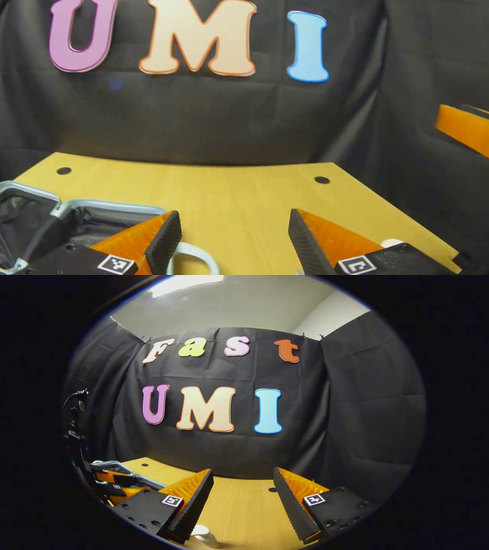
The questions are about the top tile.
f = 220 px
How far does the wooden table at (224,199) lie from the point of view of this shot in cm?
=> approximately 50.5 centimeters
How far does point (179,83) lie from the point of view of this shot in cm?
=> approximately 57.9 centimeters
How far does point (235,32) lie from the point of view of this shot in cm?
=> approximately 55.9 centimeters
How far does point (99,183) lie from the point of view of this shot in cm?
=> approximately 47.1 centimeters
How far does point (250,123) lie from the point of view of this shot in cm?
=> approximately 68.4 centimeters
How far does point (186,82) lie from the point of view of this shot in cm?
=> approximately 58.3 centimeters
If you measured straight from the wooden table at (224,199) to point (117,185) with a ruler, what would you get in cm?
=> approximately 29.3 centimeters
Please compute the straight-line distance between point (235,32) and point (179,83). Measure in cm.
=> approximately 23.8 centimeters
